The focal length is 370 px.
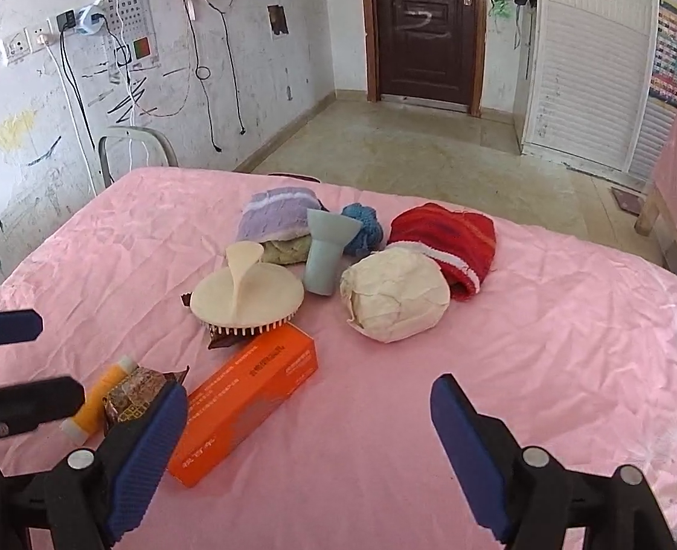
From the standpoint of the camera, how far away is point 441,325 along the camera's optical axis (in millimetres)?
202

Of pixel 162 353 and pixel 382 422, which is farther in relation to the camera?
pixel 162 353

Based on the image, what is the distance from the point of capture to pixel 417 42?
2342mm

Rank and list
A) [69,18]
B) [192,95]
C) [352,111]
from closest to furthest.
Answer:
[69,18]
[192,95]
[352,111]

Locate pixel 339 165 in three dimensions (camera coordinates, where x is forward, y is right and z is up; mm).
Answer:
(1937, 13, 588)

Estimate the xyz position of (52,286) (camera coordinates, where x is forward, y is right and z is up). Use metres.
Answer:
(0.233, -0.228, -0.007)

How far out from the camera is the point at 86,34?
0.758 m

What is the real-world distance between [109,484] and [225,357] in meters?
0.133

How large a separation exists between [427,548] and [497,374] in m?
0.095

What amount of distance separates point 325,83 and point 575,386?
2875 millimetres

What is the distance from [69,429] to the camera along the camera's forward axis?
142 mm

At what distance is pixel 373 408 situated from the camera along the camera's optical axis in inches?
6.57

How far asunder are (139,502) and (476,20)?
2.943 m

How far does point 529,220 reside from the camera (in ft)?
5.110

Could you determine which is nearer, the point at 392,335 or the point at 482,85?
the point at 392,335

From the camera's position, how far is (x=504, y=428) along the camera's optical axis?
8.4 centimetres

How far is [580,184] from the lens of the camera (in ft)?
5.993

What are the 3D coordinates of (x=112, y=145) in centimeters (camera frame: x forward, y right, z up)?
(101.9, -74.4, 44.6)

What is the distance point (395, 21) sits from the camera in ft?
7.489

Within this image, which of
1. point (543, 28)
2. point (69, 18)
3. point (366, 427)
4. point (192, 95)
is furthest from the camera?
point (543, 28)

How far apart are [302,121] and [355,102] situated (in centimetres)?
61.6

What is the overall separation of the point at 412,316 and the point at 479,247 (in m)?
0.087
